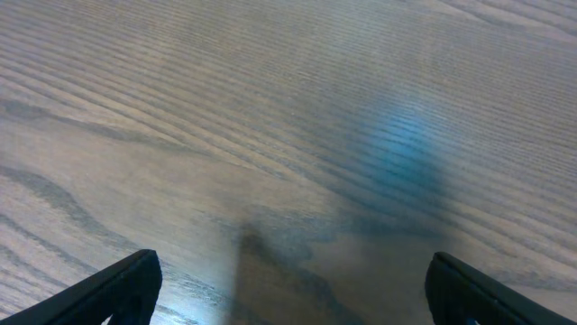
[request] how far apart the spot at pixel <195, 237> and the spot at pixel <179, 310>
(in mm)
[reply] Straight line: 36 mm.
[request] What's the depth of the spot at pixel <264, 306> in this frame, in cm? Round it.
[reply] Estimated at 15 cm.
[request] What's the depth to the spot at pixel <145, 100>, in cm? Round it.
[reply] Estimated at 20 cm.
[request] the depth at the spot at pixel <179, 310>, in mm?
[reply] It's about 146 mm away.
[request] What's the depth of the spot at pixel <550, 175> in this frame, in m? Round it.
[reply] That's 0.18 m.
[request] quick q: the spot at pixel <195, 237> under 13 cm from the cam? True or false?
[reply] False
